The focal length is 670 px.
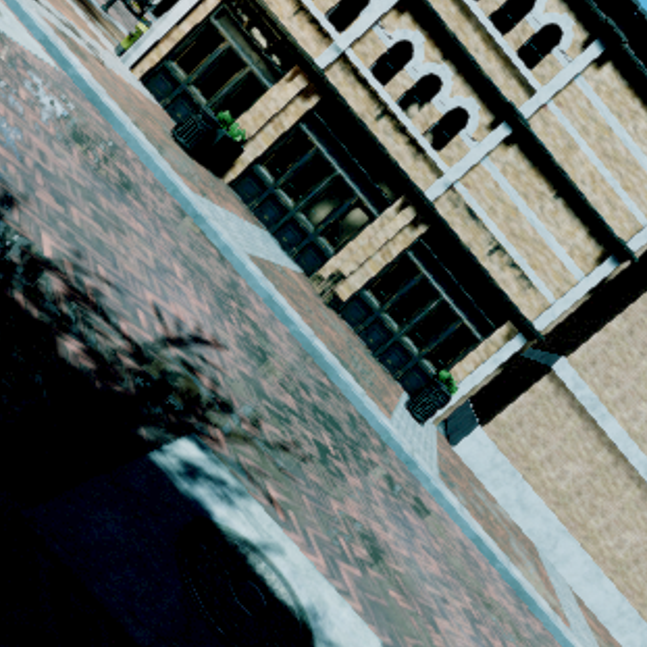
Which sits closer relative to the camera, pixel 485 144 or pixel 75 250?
pixel 75 250

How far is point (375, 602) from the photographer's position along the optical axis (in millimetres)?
5145

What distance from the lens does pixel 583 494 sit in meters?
15.5

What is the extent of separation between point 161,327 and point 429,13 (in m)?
12.9

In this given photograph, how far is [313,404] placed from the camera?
8.35 metres

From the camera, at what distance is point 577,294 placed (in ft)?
50.3

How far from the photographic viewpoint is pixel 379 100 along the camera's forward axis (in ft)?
53.5

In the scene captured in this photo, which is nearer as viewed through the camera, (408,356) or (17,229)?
(17,229)

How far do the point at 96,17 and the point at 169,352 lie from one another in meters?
17.5

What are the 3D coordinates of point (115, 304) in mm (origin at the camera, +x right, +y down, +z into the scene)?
(-1587, -112, 5573)

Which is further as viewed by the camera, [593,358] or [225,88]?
[225,88]

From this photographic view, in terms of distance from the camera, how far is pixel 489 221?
15.8 m

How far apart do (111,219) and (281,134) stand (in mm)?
10115

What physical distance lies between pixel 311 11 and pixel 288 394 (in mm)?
11811

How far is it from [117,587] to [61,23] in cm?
1286

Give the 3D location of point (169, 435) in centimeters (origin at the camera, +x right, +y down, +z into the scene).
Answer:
(-99, 76, 455)

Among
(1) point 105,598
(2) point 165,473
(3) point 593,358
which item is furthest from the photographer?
(3) point 593,358

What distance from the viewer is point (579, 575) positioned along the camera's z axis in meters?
15.4

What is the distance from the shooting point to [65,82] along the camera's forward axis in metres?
10.6

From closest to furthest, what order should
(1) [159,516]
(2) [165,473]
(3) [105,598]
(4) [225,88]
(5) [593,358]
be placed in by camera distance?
(3) [105,598], (1) [159,516], (2) [165,473], (5) [593,358], (4) [225,88]

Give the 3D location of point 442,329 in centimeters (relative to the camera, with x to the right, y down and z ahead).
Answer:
(297, 19, 1628)

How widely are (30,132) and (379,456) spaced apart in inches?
218

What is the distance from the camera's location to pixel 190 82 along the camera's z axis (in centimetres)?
1722
